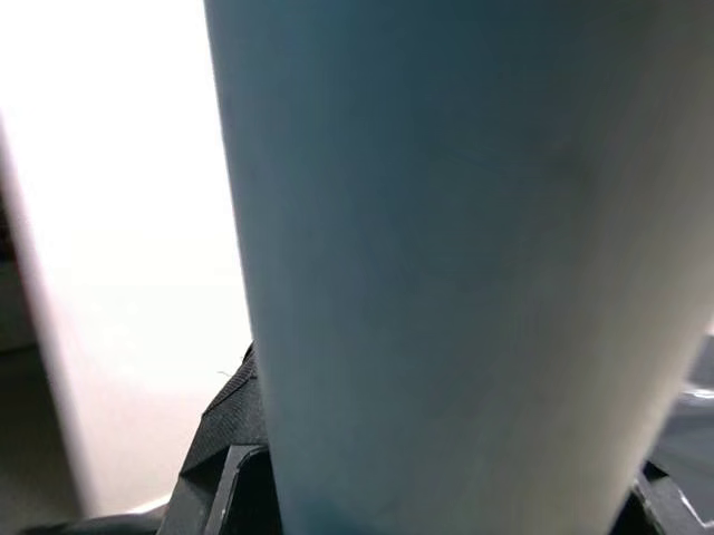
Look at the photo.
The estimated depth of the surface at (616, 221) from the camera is 5cm.
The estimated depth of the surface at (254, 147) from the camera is 6cm.
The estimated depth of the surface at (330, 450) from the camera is 6cm.
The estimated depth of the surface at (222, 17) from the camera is 5cm.
